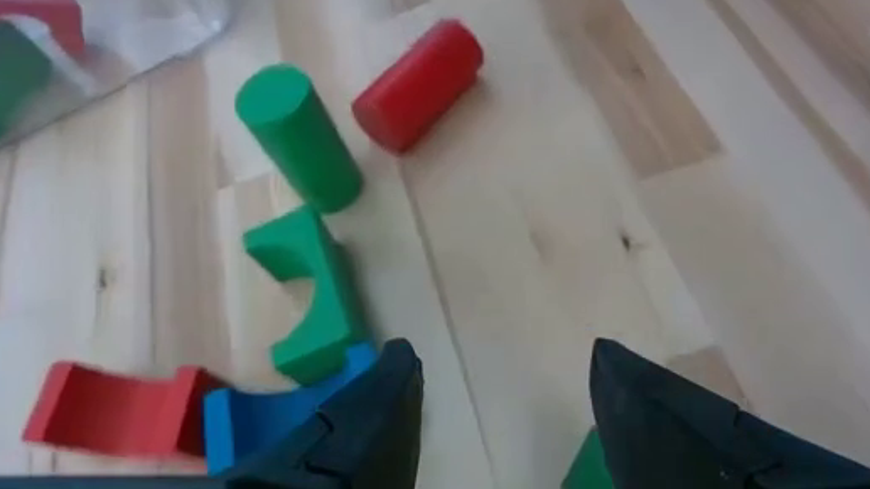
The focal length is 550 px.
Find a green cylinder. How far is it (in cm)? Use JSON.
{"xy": [299, 117], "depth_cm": 19.8}
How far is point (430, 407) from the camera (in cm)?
19.8
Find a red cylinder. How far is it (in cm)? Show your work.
Location: (415, 83)
Edge pixels: (370, 137), (472, 34)
Span in the image = √((472 - 370)² + (137 - 34)²) = 145 px
Actual span ≈ 6.6 cm
Depth = focal length × actual span / span in the image = 550 × 6.6 / 145 = 25.0 cm
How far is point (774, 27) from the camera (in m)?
0.25
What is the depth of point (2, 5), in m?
0.28
